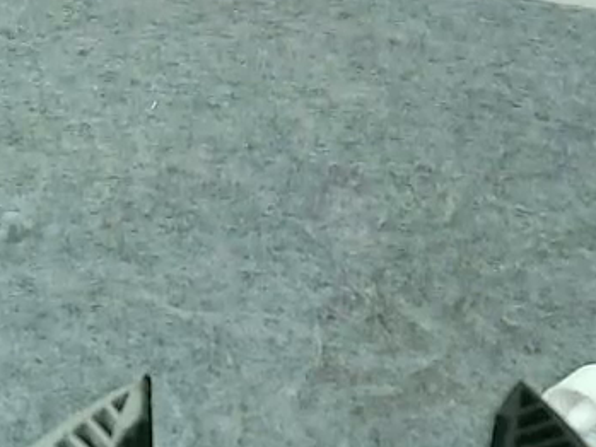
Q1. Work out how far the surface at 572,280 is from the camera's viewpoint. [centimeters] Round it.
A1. 24 centimeters

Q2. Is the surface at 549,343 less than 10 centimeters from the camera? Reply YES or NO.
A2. NO

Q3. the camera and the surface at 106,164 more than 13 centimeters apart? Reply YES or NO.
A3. YES

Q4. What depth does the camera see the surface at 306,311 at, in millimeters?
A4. 221 millimeters

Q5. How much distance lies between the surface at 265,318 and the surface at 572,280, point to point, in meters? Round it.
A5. 0.09 meters

